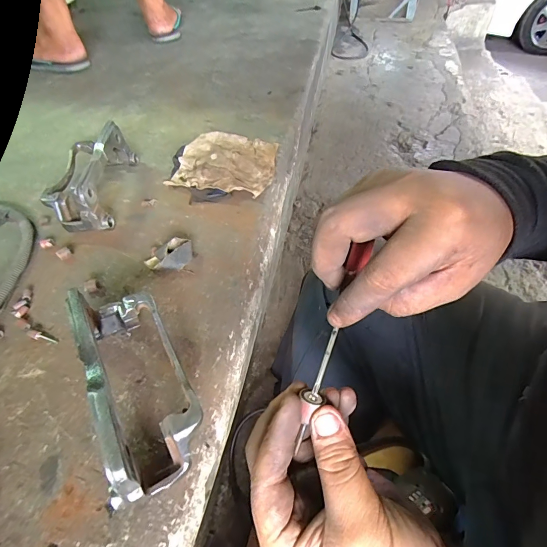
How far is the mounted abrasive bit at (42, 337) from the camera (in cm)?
37.8
